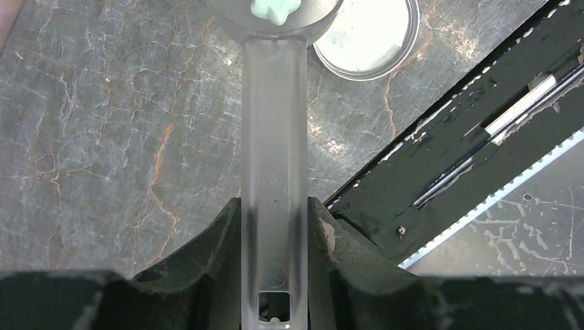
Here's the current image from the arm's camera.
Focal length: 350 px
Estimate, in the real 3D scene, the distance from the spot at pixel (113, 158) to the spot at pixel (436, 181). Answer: 0.316 metres
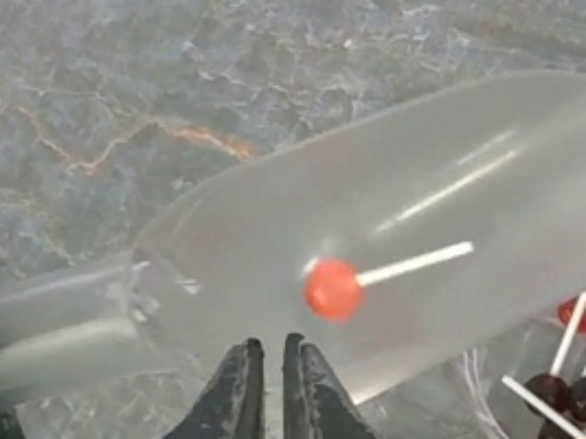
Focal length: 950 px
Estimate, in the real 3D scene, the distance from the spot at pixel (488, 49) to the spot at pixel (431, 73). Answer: 0.024 metres
